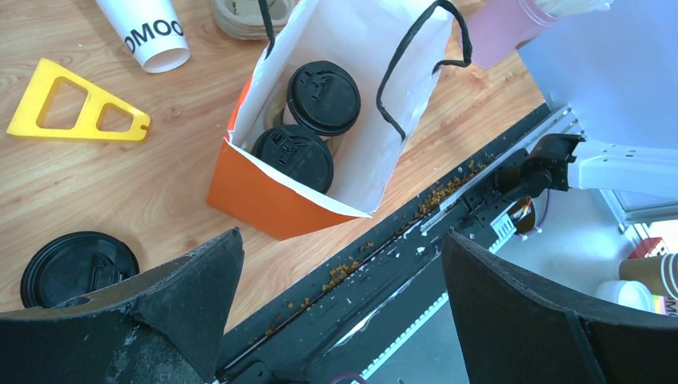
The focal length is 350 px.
the yellow triangle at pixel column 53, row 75 sideways distance from gripper:
33cm left
jaw tip to the bag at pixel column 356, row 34 distance:
30cm
fingertips → the black lid at pixel column 323, row 95:
28cm
the yellow triangle along-axis offset from the jaw tips:
27cm
